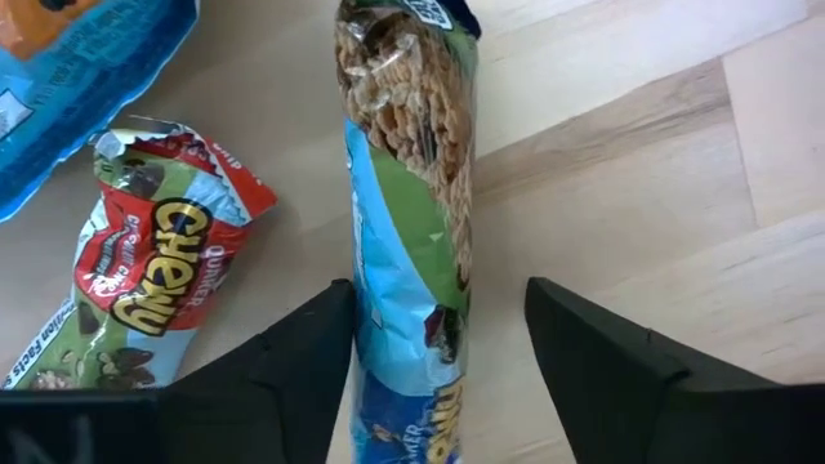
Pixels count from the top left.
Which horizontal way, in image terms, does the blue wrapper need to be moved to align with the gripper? right
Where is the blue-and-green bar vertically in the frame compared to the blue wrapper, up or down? down
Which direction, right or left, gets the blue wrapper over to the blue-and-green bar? right
